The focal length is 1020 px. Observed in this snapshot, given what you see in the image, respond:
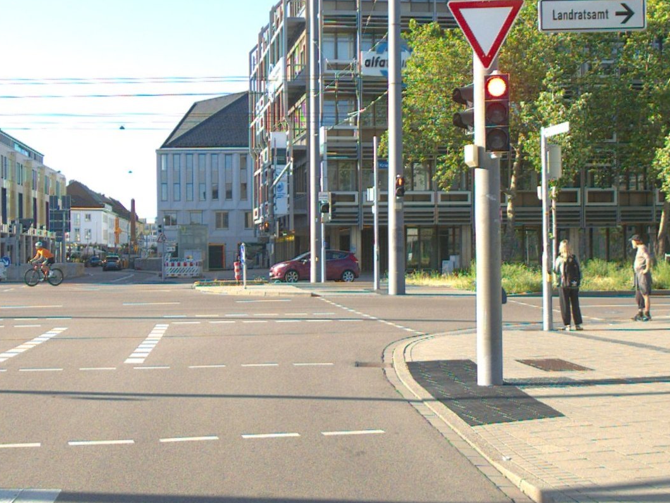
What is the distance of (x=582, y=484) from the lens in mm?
6591

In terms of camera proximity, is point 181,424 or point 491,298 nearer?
point 181,424

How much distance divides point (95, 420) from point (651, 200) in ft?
217

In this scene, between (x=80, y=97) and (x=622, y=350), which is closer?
(x=622, y=350)

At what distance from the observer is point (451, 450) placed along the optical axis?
787cm

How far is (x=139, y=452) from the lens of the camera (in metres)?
7.57

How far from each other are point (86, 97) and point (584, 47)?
34.4m

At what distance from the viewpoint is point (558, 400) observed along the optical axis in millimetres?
10085

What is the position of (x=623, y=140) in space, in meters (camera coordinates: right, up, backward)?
(19.50, 7.12, -70.48)

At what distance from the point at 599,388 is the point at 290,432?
386cm

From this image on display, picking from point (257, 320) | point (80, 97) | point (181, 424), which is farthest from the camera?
point (80, 97)

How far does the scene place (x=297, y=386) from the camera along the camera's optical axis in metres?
11.3

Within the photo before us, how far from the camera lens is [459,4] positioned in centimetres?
1135

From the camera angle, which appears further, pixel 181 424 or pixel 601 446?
pixel 181 424

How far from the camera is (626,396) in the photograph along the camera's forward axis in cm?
1019

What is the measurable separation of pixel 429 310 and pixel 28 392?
1441 centimetres

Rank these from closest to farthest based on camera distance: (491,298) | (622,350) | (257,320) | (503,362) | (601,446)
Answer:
(601,446), (503,362), (622,350), (257,320), (491,298)

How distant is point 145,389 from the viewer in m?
10.8

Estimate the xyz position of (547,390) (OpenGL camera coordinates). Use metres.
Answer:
(2.21, -1.38, -10.82)

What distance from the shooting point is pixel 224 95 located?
37.2 m

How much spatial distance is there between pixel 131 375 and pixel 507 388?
4.34m

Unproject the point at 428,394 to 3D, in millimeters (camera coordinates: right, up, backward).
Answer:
(971, -1428, -10749)

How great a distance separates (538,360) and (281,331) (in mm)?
6116
